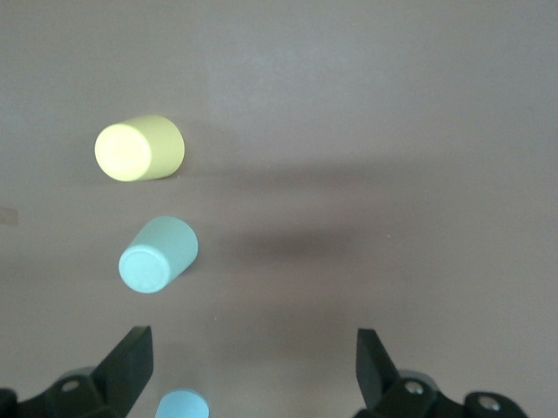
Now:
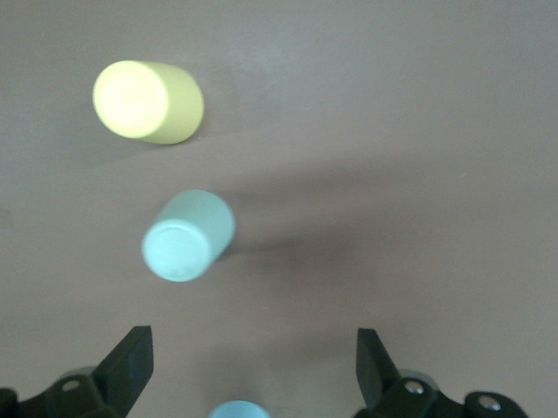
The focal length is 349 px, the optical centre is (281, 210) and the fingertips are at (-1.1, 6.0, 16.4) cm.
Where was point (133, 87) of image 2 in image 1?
[125, 145]
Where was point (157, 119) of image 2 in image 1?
[141, 170]
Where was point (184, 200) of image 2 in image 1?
[158, 225]
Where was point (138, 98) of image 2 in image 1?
[128, 153]
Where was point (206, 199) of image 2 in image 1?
[175, 228]
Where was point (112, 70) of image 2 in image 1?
[110, 131]
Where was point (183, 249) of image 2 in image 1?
[149, 269]
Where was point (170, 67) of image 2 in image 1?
[159, 122]
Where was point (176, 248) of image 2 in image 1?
[143, 267]
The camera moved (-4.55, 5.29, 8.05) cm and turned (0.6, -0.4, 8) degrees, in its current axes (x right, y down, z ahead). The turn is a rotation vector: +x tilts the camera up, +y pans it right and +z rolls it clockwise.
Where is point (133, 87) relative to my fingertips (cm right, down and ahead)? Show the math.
In image 1: (125, 145)
Lens distortion: small
Without the rotation = (125, 145) rotated by (-0.6, 0.4, -8) degrees = (121, 171)
Shift in y = 171 − 87 = 84 px
Pixels from centre = 171 − 210 = -39 px
Depth = (focal length × move down − pixels from centre × move ahead) ÷ shift = (349 × 5.29 − (-39) × 8.05) ÷ 84 = (1846.21 − (-313.95)) ÷ 84 = 2160.16 ÷ 84 = 25.7 cm
Right of the camera ≈ -11.0 cm
Down from the camera ≈ -9.2 cm
Offset = (right, down, depth) − fingertips = (-11.0, -9.2, 25.7) − (-1.1, 6.0, 16.4) = (-9.9, -15.2, 9.3) cm
Between the fingers? no
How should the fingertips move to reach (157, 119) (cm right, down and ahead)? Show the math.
In image 1: (141, 170)
Lens distortion: small
Without the rotation = (141, 170) rotated by (-0.6, 0.4, -8) degrees = (140, 193)
Shift in y = 193 − 119 = 74 px
Pixels from centre = 193 − 210 = -17 px
Depth = (focal length × move down − pixels from centre × move ahead) ÷ shift = (349 × 5.29 − (-17) × 8.05) ÷ 74 = (1846.21 − (-136.85)) ÷ 74 = 1983.06 ÷ 74 = 26.8 cm
Right of the camera = (x − centre x) × depth ÷ focal length = (157 − 281) × 26.8 ÷ 349 = -9.5 cm
Down from the camera = (y − centre y) × depth ÷ focal length = (119 − 210) × 26.8 ÷ 349 = -7.0 cm
Offset = (right, down, depth) − fingertips = (-9.5, -7.0, 26.8) − (-1.1, 6.0, 16.4) = (-8.4, -13.0, 10.4) cm
Between the fingers? no
